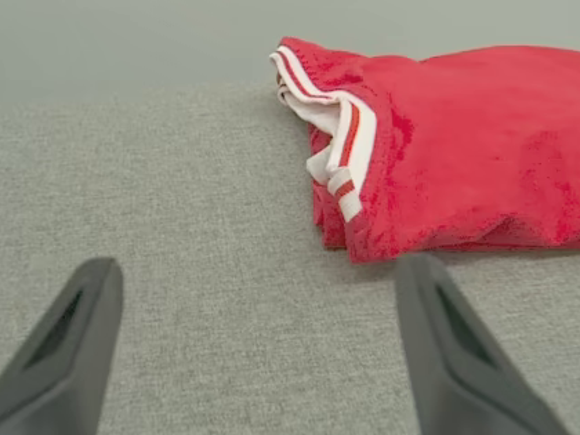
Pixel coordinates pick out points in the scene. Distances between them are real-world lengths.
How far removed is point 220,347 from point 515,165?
13.7 cm

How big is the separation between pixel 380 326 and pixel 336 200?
0.055 metres

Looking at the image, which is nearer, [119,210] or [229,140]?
[119,210]

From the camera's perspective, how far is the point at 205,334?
23.0 centimetres

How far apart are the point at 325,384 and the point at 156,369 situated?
5.4 centimetres

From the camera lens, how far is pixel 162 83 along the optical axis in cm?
73.4

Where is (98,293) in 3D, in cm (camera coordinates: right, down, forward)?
(-2.7, 1.1, 9.6)

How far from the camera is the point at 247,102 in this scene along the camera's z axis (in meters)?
0.396

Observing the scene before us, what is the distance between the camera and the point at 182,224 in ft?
0.923

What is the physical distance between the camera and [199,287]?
0.249 meters

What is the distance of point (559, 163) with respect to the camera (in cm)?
28.2

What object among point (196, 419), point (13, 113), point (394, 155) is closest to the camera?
point (196, 419)

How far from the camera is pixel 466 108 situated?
308 mm

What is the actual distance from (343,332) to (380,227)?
0.131ft

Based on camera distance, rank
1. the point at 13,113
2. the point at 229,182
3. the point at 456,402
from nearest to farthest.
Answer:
the point at 456,402, the point at 229,182, the point at 13,113

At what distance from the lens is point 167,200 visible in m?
0.296

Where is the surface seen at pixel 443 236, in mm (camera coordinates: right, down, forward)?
(55, 7, 252)

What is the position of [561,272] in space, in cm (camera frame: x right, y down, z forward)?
(10.1, 2.1, 26.5)

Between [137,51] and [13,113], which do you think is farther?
[137,51]

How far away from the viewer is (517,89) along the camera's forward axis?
324 millimetres

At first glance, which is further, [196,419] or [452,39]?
[452,39]

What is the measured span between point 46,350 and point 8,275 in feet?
0.592

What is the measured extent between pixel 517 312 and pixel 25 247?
18.7cm
